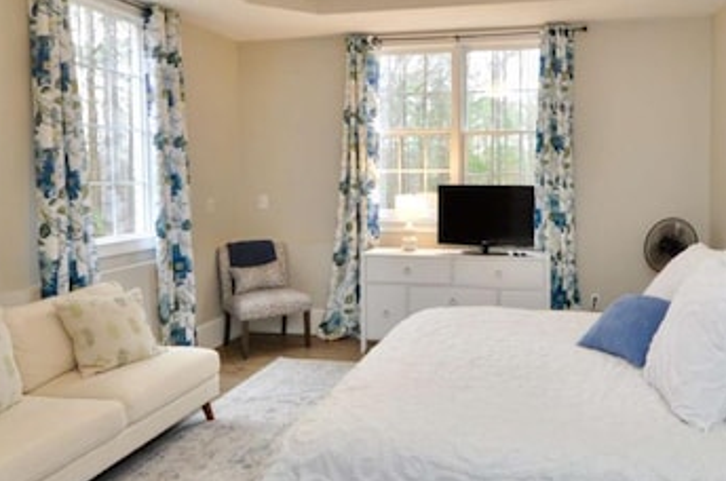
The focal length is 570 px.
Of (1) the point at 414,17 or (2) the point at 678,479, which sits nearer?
(2) the point at 678,479

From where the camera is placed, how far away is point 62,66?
3656mm

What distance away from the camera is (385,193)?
523 centimetres

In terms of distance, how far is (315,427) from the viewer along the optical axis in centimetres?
202

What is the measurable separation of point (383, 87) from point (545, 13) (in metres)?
1.62

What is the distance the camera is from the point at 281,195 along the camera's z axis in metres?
5.42

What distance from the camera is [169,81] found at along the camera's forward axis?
14.6ft

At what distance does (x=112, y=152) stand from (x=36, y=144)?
795 millimetres

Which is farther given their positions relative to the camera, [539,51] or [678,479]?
[539,51]

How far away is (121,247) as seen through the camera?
4.37 metres

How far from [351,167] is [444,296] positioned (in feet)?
4.47

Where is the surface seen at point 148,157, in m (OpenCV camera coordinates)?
(-1.55, -0.65, 4.66)

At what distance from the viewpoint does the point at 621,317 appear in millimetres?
2553

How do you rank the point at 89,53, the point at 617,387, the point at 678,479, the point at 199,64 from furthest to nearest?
the point at 199,64, the point at 89,53, the point at 617,387, the point at 678,479

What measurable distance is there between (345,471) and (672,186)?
355 cm

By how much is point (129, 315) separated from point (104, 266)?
3.15 ft

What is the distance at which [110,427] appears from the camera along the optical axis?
287 cm

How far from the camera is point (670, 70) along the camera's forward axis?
160 inches

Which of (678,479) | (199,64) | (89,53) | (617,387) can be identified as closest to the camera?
(678,479)

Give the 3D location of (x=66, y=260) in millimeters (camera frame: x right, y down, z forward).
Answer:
(-1670, 92, 3751)

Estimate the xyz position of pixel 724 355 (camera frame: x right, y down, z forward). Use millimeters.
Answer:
(1211, 387, 1765)

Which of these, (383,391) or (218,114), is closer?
(383,391)

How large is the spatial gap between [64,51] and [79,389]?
6.34ft
